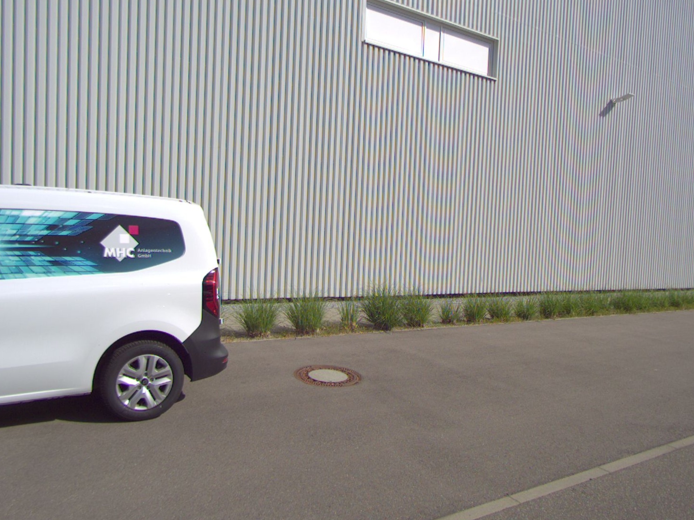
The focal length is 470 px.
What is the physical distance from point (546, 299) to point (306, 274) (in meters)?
5.18

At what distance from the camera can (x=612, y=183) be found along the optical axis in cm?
1587

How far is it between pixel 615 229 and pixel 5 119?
16.9 metres

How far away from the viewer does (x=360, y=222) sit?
417 inches

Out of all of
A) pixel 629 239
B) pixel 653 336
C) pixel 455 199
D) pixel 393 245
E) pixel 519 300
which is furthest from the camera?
pixel 629 239

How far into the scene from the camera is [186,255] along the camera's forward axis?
13.0ft

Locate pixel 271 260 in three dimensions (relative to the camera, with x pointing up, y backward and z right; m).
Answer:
(-0.01, -9.47, -1.55)

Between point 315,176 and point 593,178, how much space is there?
9.99 m

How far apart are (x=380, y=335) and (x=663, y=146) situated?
1569 cm

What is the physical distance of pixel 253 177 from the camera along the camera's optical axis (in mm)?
9123

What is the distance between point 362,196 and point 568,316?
5.03 m

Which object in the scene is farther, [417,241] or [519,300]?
[417,241]

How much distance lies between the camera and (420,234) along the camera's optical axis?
38.0 feet

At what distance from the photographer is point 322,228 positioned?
10.1 metres

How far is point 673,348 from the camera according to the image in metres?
7.90

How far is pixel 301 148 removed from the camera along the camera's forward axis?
9.69 m

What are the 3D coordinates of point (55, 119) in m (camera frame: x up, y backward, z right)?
(2.16, -7.24, -4.68)

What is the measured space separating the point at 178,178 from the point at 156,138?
2.50 feet

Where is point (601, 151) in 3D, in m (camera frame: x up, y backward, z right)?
(3.33, -15.44, 8.06)

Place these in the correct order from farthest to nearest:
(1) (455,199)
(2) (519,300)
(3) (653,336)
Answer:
(1) (455,199), (2) (519,300), (3) (653,336)

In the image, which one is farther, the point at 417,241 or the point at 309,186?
the point at 417,241

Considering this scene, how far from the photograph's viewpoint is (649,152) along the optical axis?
1710cm

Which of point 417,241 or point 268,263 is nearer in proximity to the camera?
point 268,263
